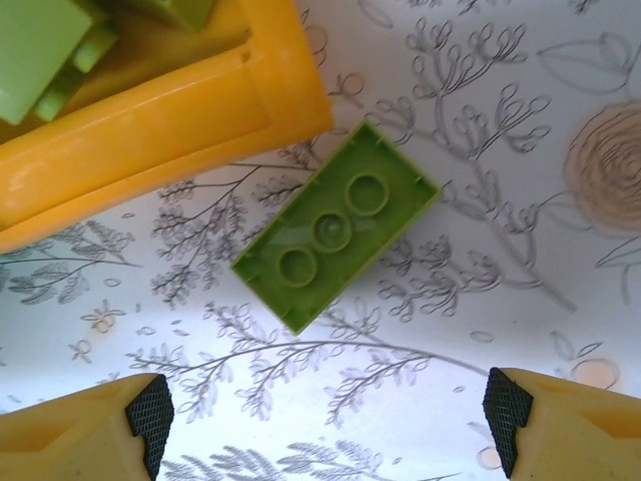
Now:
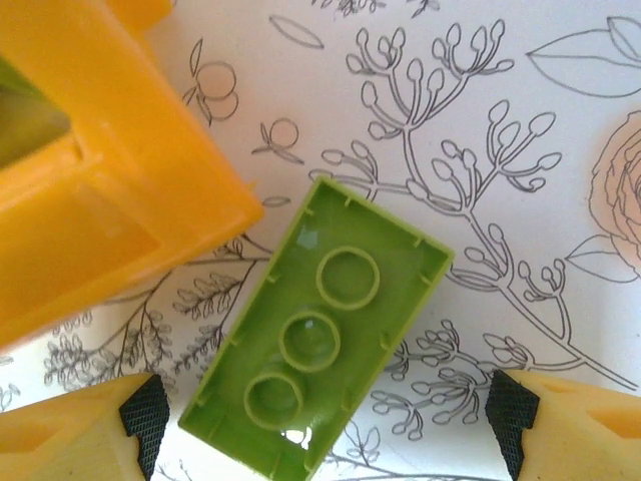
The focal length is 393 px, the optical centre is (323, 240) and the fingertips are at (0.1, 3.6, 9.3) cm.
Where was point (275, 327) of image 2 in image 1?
[310, 217]
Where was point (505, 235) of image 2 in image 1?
[497, 182]
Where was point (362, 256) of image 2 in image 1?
[379, 180]
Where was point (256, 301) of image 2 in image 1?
[301, 196]
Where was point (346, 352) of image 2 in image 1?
[353, 243]
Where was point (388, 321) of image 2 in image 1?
[387, 228]
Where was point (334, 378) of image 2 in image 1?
[341, 259]
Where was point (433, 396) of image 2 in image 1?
[424, 291]
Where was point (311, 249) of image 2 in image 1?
[347, 169]
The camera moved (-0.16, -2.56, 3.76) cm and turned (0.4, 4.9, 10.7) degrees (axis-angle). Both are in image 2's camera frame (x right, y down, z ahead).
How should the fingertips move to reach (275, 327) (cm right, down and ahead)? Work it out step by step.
Match in image 1: (310, 217)
Lens distortion: small
Without the rotation = (310, 217) rotated by (-0.4, -4.9, -10.7) degrees = (273, 226)
Parallax in y = 226 - 327 = -101 px
Pixels from centre = 226 - 240 = -14 px
Depth = (focal length * move down - pixels from centre * move ahead) / parallax = (393 * (-2.56) - (-14) * 3.76) / (-101) = (-1006.08 - (-52.64)) / (-101) = -953.44 / (-101) = 9.4 cm
Right of the camera = (x - centre x) * depth / focal length = (275 - 323) * 9.4 / 393 = -1.1 cm
Down from the camera = (y - centre y) * depth / focal length = (327 - 240) * 9.4 / 393 = 2.1 cm
From the fingertips = (right, down, depth) - fingertips = (-1.1, 2.1, 9.4) - (0.1, 3.6, 9.3) = (-1.2, -1.5, 0.1) cm
Would the fingertips close on that exact spot? maybe
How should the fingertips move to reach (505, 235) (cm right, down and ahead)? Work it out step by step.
Match in image 1: (497, 182)
Lens distortion: small
Without the rotation = (497, 182) rotated by (-0.4, -4.9, -10.7) degrees = (445, 159)
Parallax in y = 159 - 235 = -76 px
Pixels from centre = 159 - 240 = -81 px
Depth = (focal length * move down - pixels from centre * move ahead) / parallax = (393 * (-2.56) - (-81) * 3.76) / (-76) = (-1006.08 - (-304.56)) / (-76) = -701.52 / (-76) = 9.2 cm
Right of the camera = (x - centre x) * depth / focal length = (505 - 323) * 9.2 / 393 = 4.3 cm
Down from the camera = (y - centre y) * depth / focal length = (235 - 240) * 9.2 / 393 = -0.1 cm
From the fingertips = (right, down, depth) - fingertips = (4.3, -0.1, 9.2) - (0.1, 3.6, 9.3) = (4.2, -3.7, -0.1) cm
Would the fingertips close on that exact spot? no
